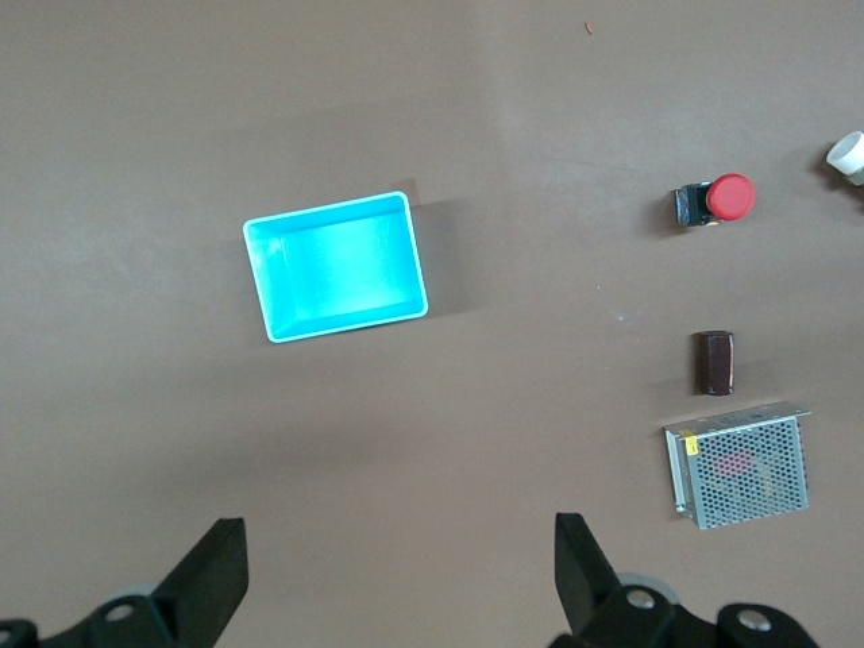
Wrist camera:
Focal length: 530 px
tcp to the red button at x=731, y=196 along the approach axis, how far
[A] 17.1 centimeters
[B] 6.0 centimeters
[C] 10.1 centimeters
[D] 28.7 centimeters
D
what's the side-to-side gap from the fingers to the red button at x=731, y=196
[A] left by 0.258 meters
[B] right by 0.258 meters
B
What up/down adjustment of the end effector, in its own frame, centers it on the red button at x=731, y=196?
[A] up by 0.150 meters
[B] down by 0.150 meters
A
